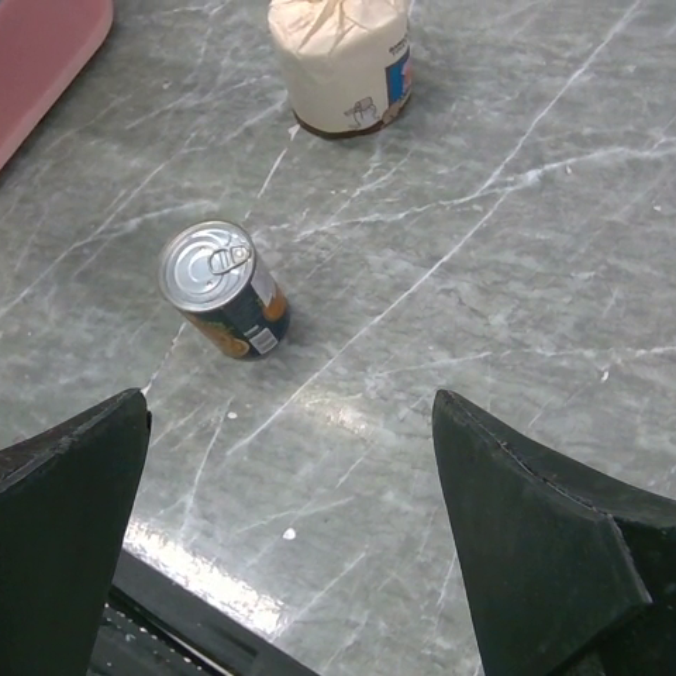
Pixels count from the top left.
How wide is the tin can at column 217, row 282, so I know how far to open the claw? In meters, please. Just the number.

0.067

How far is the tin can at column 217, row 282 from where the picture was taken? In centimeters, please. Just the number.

38.7

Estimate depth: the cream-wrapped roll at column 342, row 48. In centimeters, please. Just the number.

44.1

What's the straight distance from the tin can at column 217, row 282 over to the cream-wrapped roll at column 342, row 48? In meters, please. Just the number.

0.220

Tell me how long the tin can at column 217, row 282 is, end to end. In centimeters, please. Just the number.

11.9

